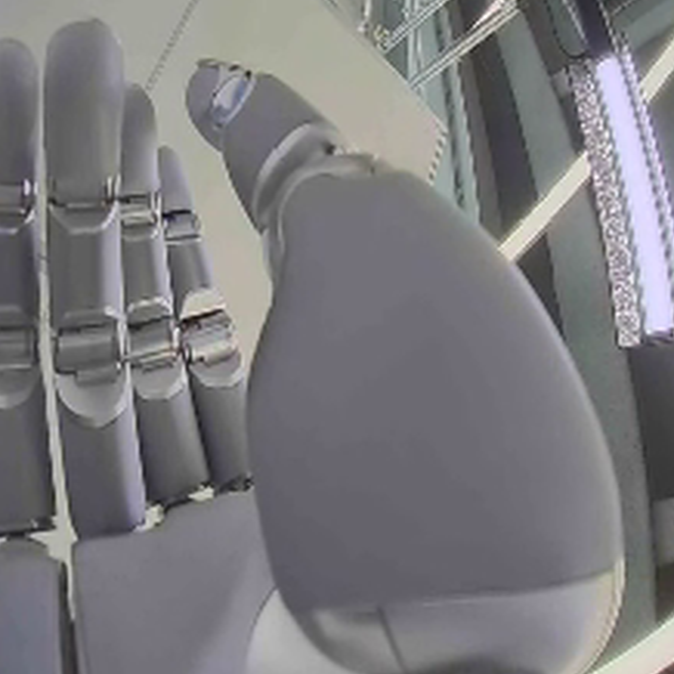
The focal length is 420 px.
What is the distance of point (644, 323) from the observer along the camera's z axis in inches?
20.64

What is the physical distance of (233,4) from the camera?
1.057 meters

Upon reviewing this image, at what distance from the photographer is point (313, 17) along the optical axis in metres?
1.181

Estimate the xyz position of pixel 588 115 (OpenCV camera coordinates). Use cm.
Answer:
(42.0, -26.7, 57.6)

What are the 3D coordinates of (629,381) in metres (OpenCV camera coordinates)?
(1.467, 0.234, 1.860)

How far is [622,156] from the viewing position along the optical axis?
0.551m

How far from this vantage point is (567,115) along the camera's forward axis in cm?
222.2

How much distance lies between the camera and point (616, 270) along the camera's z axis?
55.9 cm

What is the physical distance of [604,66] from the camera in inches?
21.71

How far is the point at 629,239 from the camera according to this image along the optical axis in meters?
0.550

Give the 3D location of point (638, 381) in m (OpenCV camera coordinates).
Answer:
(1.522, 0.239, 1.851)

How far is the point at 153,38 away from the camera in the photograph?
95.2 cm
